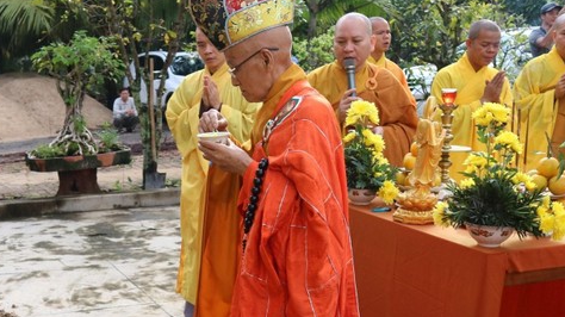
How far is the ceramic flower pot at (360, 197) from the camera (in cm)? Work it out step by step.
Opposite edges: (347, 194), (376, 196)
Physical span ≈ 13.4 cm
Apparent span = √((376 - 347)² + (196 - 194)²) = 29 px
Focal length ≈ 790 px
Distance from the camera = focal length · physical span / apparent span = 790 · 13.4 / 29 = 365.0 cm
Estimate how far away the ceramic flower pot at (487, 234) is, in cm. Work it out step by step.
Opposite edges: (465, 228), (514, 232)
Physical span ≈ 17.6 cm
Apparent span = √((514 - 465)² + (232 - 228)²) = 49 px
Distance from the camera = focal length · physical span / apparent span = 790 · 17.6 / 49 = 283.8 cm
